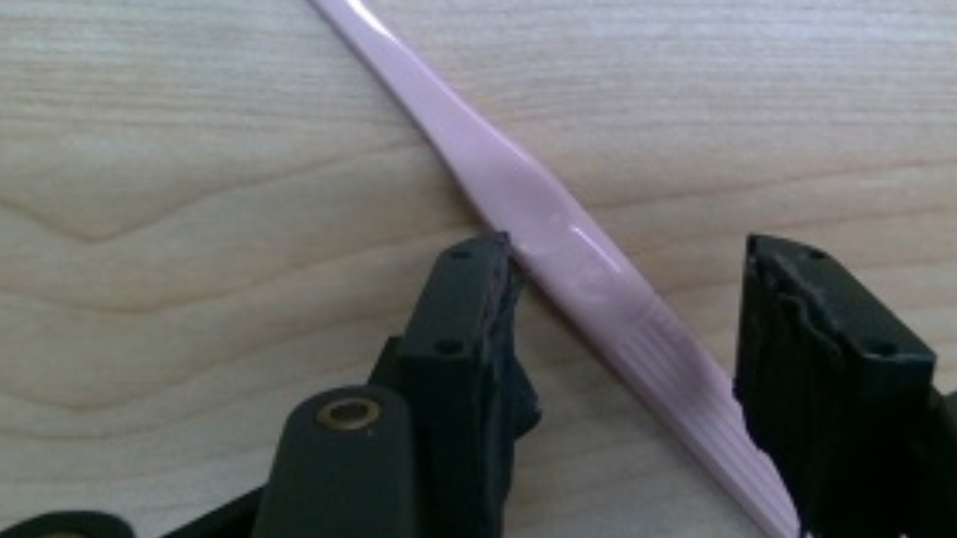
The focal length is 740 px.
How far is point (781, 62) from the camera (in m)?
0.115
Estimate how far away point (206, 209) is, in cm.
10.4
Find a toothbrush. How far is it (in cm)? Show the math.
Location: (573, 260)
Endpoints: (535, 278), (595, 222)
Apparent size = √((595 − 535)² + (278 − 222)²) = 82 px
Actual size ≈ 1.2 cm
Distance = focal length × actual size ÷ apparent size = 740 × 1.2 ÷ 82 = 10.8 cm
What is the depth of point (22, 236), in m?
0.100
